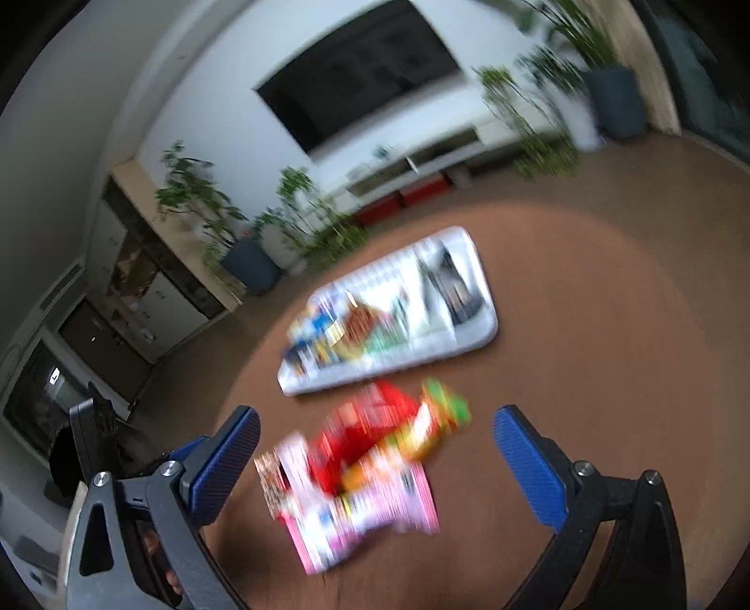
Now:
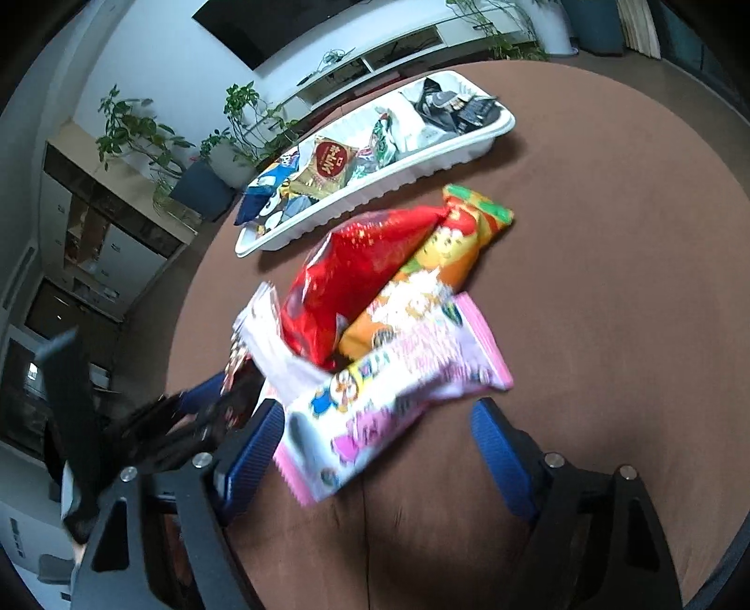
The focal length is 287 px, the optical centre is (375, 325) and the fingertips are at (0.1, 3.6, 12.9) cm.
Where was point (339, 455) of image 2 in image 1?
[331, 546]
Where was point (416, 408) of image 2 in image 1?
[378, 533]
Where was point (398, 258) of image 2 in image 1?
[384, 435]
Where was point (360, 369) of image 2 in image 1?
[348, 501]
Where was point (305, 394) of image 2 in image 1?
[315, 506]
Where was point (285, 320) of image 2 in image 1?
[310, 466]
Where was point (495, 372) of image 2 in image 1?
[427, 525]
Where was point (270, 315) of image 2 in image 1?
[300, 458]
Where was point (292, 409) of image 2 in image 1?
[306, 513]
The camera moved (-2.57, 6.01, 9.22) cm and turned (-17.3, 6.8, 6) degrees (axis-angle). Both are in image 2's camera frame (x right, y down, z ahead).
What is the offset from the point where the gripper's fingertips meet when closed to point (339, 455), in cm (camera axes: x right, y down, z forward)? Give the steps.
In image 1: (331, 546)
Lens distortion: too large to triangulate
Depth ~ 11.5 cm
Right of the camera ~ -1.6 cm
Down from the camera ~ 5.6 cm
From the fingertips = (right, down, depth) - fingertips = (-1.6, 5.6, 11.5) - (0.1, 3.6, 12.9) = (-1.7, 2.0, -1.4) cm
Would closing now pinch that exact spot? maybe
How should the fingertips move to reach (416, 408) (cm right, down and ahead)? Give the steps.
In image 1: (378, 533)
Lens distortion: too large to triangulate
Depth ~ 12.3 cm
Right of the camera = (x - centre x) * depth / focal length = (416 - 375) * 12.3 / 287 = 1.8 cm
Down from the camera = (y - centre y) * depth / focal length = (408 - 325) * 12.3 / 287 = 3.6 cm
From the fingertips = (right, down, depth) - fingertips = (1.8, 3.6, 12.3) - (0.1, 3.6, 12.9) = (1.7, 0.0, -0.6) cm
Would closing now pinch that exact spot? yes
